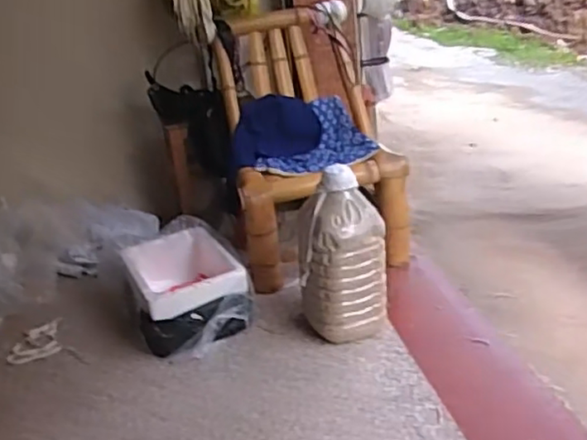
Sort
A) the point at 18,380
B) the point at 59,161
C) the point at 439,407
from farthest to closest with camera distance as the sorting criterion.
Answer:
the point at 59,161 > the point at 18,380 > the point at 439,407

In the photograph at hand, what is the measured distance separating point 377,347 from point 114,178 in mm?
1377

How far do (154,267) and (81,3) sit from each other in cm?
104.5

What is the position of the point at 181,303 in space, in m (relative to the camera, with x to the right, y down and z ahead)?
(-0.258, 0.194, 1.460)

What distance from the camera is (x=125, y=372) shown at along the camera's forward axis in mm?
1448

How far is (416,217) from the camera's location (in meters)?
2.09

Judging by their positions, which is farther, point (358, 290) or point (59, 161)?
point (59, 161)

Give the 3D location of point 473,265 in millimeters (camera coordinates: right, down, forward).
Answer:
(518, 129, 1860)

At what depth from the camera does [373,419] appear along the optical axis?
1259 millimetres

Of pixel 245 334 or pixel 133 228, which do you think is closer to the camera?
pixel 245 334

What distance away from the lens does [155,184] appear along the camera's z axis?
2.42 meters

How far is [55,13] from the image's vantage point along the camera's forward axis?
2153 millimetres

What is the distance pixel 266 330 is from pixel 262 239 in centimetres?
24.7

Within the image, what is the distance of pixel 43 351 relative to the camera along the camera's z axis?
1532mm

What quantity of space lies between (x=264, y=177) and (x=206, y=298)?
389 millimetres

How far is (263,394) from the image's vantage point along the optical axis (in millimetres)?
1352

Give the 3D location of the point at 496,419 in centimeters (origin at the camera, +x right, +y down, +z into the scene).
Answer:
(37.9, 37.4, 122.0)

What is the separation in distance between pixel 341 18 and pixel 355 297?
916 mm

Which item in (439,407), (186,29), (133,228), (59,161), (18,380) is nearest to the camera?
(439,407)

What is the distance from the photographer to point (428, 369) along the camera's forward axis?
1377 millimetres

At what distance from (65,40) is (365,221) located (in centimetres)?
140.3

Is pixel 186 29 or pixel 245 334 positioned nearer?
pixel 245 334

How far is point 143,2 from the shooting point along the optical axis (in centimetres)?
210.7
